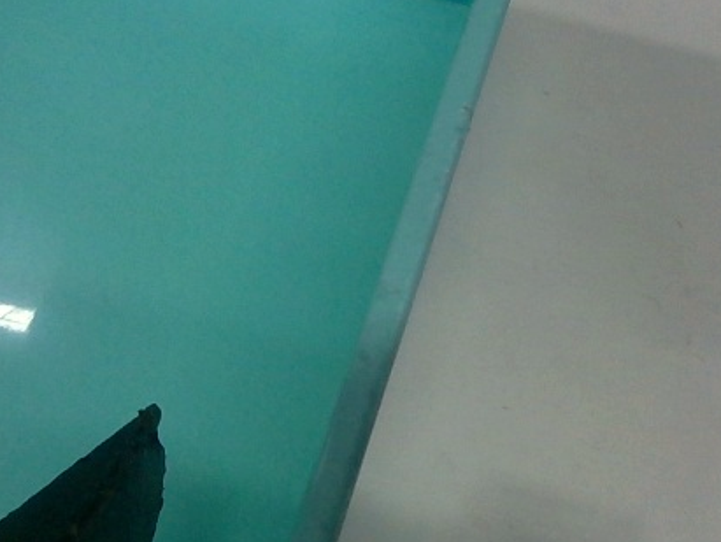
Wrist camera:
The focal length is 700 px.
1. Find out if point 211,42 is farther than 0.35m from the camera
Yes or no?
no
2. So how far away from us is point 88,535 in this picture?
around 0.080m
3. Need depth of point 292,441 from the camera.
around 0.156m
